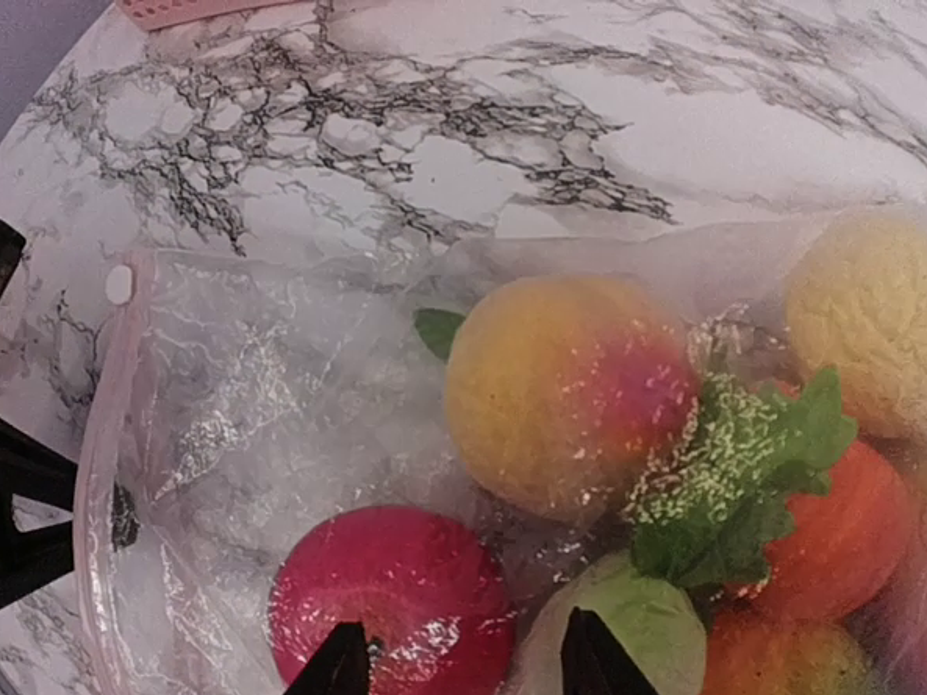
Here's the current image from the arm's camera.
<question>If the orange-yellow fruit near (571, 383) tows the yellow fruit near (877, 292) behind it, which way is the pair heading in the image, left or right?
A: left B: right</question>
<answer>A</answer>
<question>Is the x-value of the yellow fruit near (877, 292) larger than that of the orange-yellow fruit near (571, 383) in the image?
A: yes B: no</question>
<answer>A</answer>
